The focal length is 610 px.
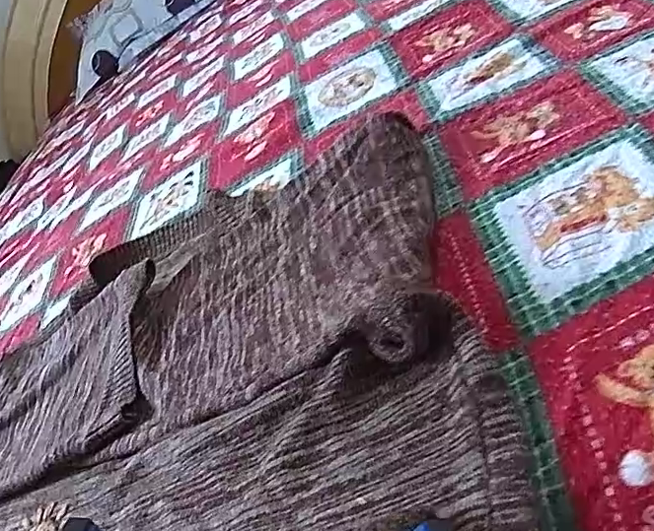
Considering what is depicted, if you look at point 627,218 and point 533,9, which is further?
point 533,9

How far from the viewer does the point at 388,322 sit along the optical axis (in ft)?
0.677

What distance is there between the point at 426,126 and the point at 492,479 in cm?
25.4

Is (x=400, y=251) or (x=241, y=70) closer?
(x=400, y=251)

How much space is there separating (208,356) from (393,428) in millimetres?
131

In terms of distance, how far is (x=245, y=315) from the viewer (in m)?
0.303

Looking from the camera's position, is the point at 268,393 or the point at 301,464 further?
the point at 268,393

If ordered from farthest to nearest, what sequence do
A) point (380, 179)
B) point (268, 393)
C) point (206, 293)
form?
point (206, 293) → point (380, 179) → point (268, 393)

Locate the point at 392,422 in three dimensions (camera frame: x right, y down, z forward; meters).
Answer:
(0.023, 0.052, 0.199)

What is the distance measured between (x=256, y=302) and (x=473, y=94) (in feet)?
0.647

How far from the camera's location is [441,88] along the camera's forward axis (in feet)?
1.344

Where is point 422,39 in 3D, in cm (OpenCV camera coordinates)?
(8.3, -19.2, 48.6)

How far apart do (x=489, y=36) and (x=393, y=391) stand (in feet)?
1.088

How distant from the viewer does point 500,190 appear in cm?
27.6

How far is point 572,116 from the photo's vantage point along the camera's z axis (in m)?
0.292

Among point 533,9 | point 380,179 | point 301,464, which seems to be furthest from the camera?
point 533,9

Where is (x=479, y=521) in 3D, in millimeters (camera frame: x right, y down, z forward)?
(43, 68, 152)

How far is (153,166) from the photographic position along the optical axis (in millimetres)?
624

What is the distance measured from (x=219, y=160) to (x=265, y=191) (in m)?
0.135

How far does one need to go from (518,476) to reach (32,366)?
39.8 cm

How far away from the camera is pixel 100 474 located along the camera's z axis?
0.962 feet

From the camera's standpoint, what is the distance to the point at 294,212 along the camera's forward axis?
0.347 meters

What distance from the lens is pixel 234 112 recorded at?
0.621 metres
